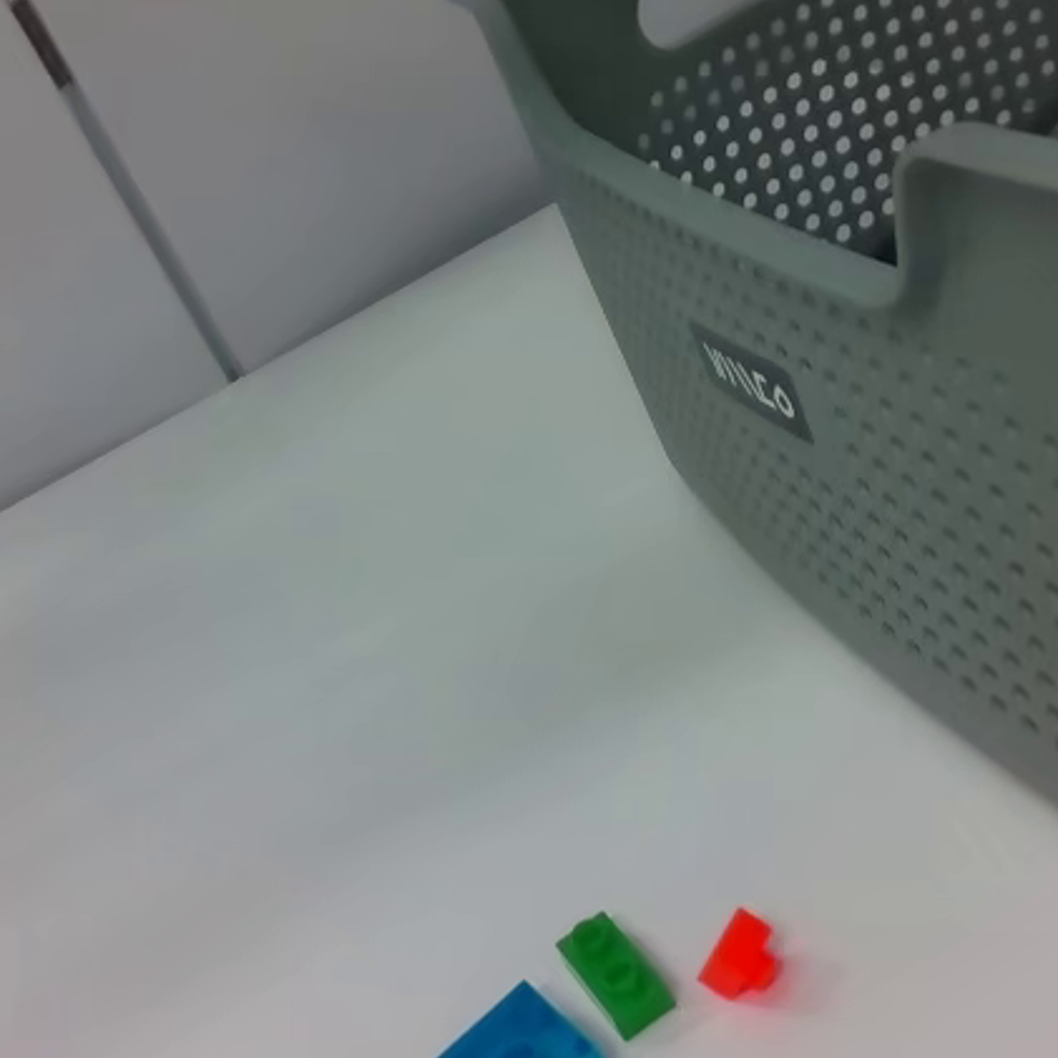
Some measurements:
Q: The red block at (740, 953): how wide?
A: Probably around 1.5 cm.
Q: What distance is the red block at (740, 953) from the camera at?
A: I'd estimate 36.5 cm.
